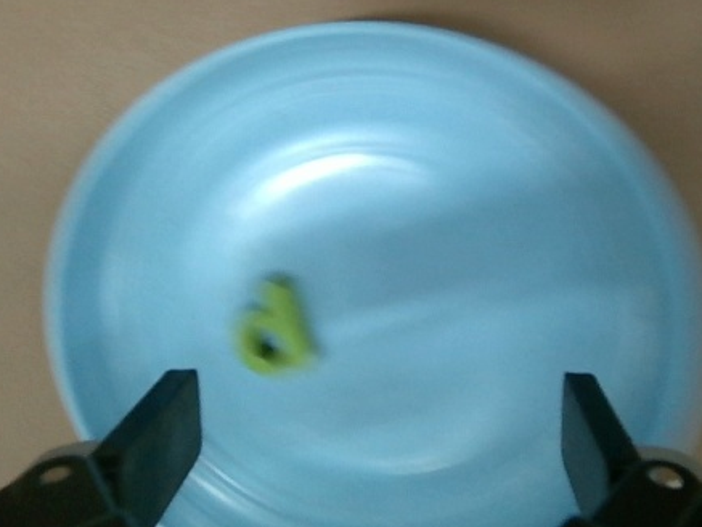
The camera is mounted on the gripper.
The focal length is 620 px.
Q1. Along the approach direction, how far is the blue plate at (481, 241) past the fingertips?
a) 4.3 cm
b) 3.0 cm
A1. a

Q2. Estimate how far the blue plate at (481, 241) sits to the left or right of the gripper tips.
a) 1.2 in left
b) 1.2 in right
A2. b

